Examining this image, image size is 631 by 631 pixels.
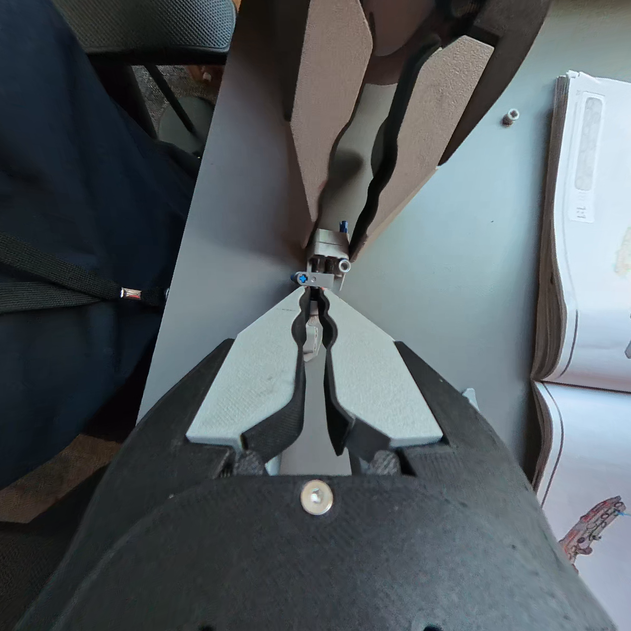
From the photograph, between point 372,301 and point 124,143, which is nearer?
point 372,301

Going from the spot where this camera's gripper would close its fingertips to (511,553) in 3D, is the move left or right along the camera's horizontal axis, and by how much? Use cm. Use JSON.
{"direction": "right", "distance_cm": 3.2}

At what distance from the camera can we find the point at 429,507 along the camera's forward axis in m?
0.049

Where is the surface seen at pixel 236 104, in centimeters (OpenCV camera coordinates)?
(-5.2, -13.7, 17.2)

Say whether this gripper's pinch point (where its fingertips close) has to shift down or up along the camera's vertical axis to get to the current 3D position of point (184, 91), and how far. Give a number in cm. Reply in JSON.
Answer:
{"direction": "up", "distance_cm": 78.5}

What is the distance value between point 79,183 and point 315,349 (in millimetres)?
183

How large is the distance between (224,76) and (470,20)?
0.486 feet

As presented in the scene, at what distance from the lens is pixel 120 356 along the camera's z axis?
0.700ft

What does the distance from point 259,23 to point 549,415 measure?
0.301 metres

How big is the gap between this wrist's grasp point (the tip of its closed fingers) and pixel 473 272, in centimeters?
10.3

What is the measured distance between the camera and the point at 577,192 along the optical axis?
162 mm

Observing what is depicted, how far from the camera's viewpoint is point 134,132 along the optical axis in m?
0.222

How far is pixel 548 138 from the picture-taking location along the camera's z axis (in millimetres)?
172

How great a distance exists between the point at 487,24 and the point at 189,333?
0.193 meters

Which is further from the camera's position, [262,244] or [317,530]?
[262,244]

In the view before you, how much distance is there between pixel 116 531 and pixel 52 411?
199 mm

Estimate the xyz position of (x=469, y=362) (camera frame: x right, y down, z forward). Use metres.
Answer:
(0.096, 0.030, 0.165)

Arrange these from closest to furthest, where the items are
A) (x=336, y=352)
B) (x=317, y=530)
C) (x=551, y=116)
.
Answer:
(x=317, y=530) → (x=336, y=352) → (x=551, y=116)

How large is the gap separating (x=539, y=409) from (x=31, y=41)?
0.352 metres

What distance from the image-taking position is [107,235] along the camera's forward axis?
188 mm

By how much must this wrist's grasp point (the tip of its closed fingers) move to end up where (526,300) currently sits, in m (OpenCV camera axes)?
(0.134, 0.004, 0.014)

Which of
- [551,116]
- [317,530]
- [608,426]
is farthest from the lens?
[551,116]

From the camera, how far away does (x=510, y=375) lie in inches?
6.48

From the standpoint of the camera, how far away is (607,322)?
0.481 feet

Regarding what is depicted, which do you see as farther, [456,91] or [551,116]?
[551,116]

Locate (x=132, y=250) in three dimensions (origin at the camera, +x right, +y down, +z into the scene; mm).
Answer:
(-142, -51, 206)

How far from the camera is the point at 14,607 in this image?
22.2 cm
